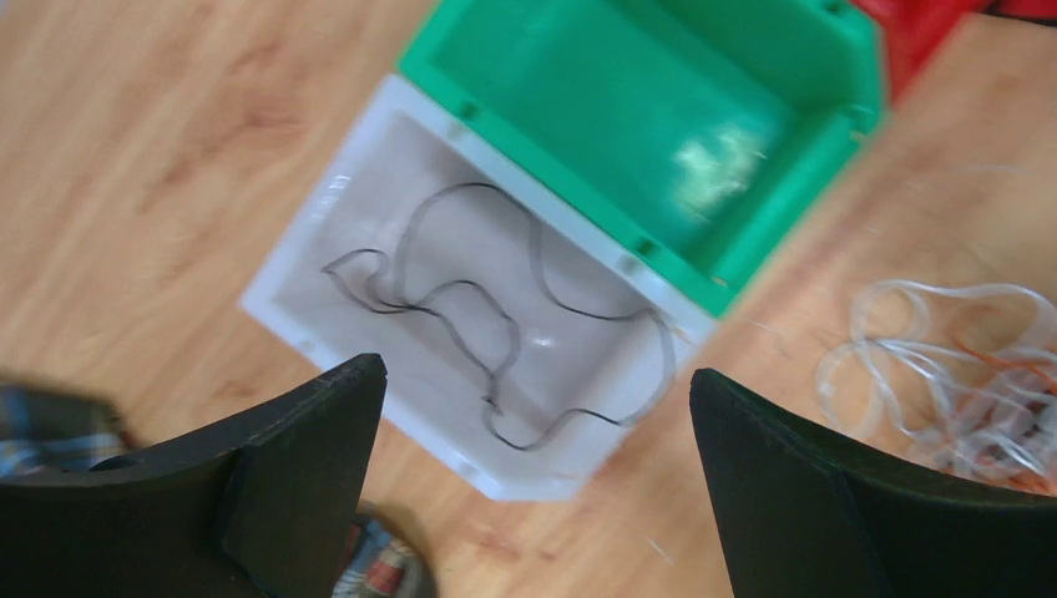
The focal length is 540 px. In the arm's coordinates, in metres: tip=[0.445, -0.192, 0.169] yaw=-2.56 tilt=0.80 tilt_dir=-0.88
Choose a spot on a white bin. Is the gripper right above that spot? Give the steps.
White bin: pixel (588, 364)
Where the gripper would land: (570, 316)
Gap right in the picture ≈ 0.011 m
Gap up in the picture ≈ -0.027 m
Picture right, in the arm's axes = (cos(yaw), sin(yaw)) = (cos(-2.56), sin(-2.56)) = (-0.836, -0.549)
Picture up, in the arm's axes = (-sin(yaw), cos(yaw)) = (0.549, -0.836)
Move = gap right · picture right + gap up · picture up = 0.011 · (-0.836, -0.549) + (-0.027) · (0.549, -0.836) = (-0.024, 0.017) m
New position = tip + move = (0.445, -0.192) + (-0.024, 0.017) = (0.421, -0.175) m
Distance to move = √((-0.024)² + 0.017²) = 0.029 m
Lined up (within 0.02 m)? 0.029 ≥ 0.02, so no
